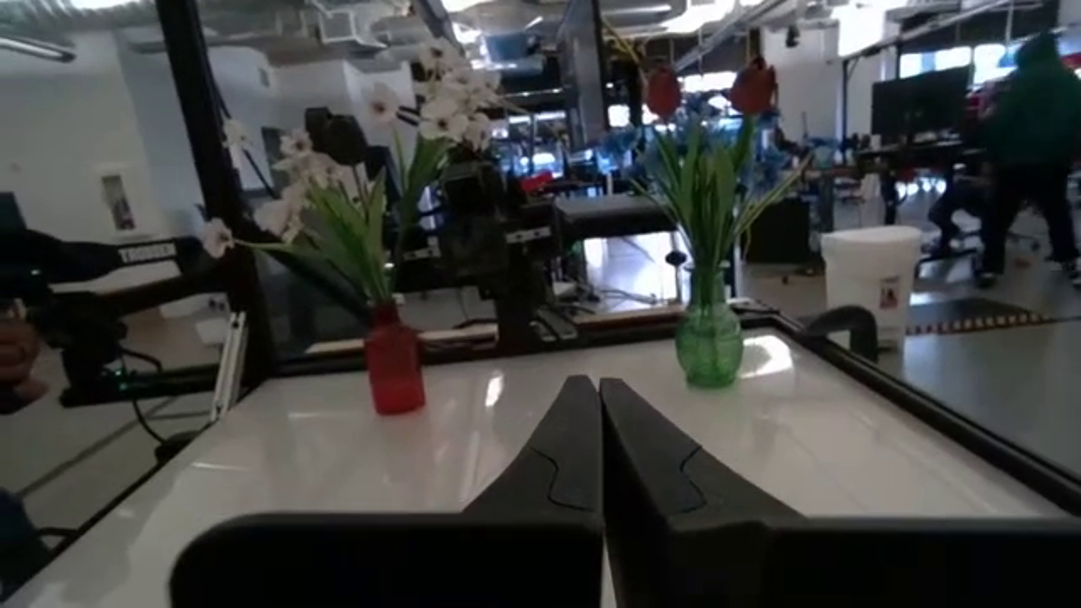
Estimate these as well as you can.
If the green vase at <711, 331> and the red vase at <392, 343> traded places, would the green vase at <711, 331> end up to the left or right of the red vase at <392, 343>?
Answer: left
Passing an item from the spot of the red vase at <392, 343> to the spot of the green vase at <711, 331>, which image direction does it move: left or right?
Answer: right
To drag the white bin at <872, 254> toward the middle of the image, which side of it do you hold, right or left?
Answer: left
